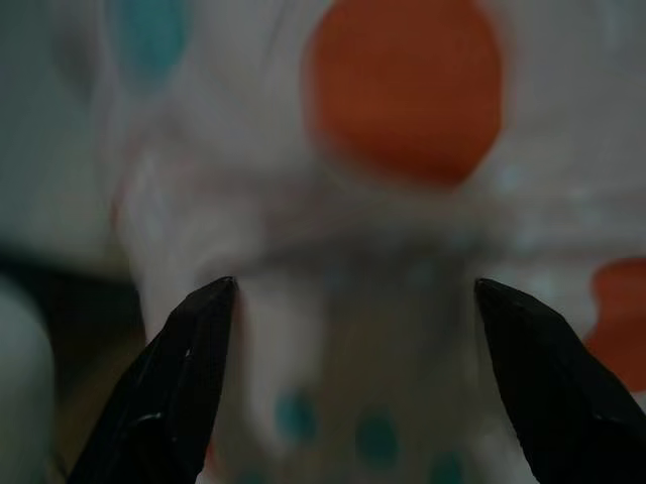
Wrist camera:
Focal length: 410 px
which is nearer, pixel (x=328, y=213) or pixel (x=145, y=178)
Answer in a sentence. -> Between pixel (x=328, y=213) and pixel (x=145, y=178), the lens is nearest to pixel (x=328, y=213).
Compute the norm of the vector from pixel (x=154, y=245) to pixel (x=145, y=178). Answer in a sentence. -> A straight line from pixel (x=154, y=245) to pixel (x=145, y=178) would be 21 millimeters long.
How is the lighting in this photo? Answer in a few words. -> Dim and shadowy
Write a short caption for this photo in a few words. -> Gripper over spotted white material
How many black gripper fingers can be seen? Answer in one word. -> Two
